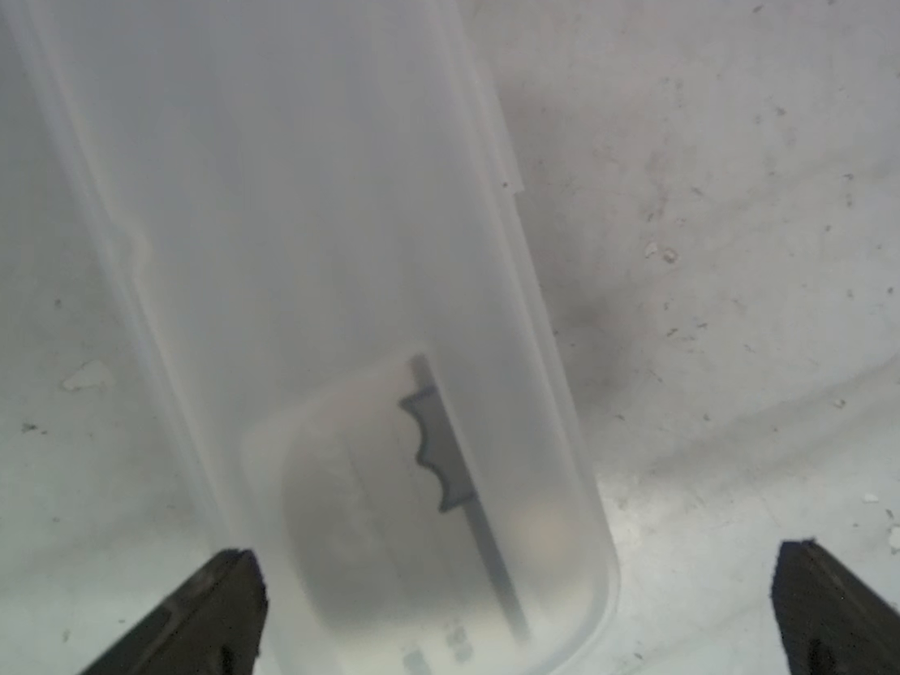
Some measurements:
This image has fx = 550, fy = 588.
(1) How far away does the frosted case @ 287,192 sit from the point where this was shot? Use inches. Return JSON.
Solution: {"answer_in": 4.3}
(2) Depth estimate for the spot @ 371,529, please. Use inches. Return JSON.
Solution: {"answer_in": 4.6}
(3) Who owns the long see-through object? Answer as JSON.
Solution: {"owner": null, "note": "can't tell from the photo"}
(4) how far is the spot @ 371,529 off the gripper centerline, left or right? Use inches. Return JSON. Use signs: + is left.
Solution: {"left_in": 1.1}
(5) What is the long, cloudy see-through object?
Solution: It looks like a frosted plastic case.
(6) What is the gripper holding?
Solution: Nothing, it seems
